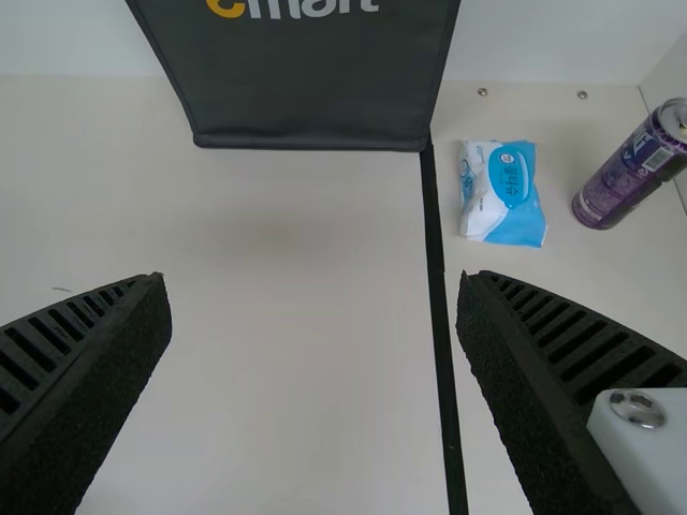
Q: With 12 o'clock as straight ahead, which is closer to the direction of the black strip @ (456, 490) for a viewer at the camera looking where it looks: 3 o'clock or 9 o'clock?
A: 3 o'clock
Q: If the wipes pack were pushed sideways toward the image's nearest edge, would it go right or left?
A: right
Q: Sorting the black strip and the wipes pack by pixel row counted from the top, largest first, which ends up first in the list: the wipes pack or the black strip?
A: the black strip
